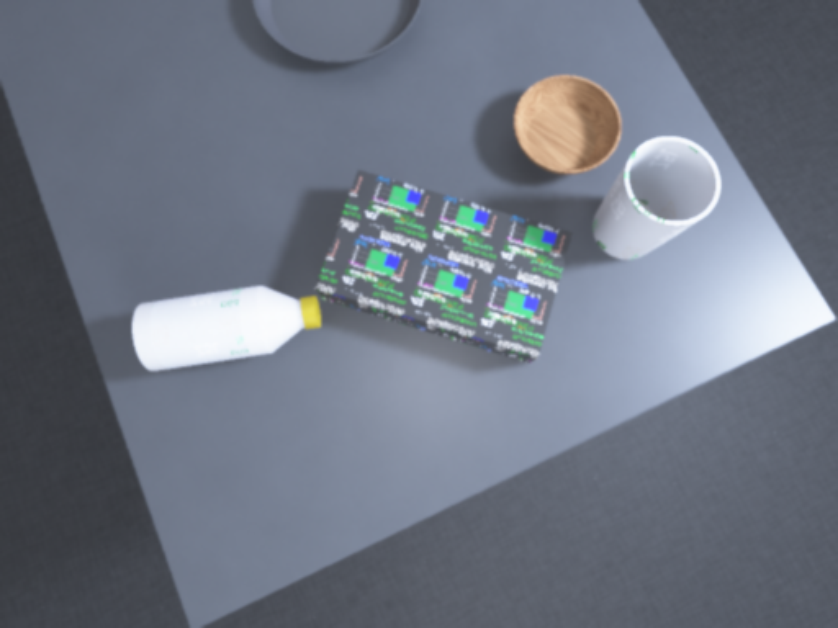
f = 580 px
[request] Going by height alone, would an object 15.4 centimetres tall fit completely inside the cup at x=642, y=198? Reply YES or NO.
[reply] NO
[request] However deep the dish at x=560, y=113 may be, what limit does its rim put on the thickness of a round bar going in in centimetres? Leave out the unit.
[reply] 10.3
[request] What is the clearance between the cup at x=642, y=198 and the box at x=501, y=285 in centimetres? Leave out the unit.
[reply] 3.3
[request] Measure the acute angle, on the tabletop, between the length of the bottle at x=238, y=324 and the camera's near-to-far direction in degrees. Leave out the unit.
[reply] 82
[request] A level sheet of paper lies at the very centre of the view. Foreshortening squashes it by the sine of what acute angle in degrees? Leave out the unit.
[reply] 78
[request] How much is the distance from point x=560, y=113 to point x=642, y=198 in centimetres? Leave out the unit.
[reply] 12.5
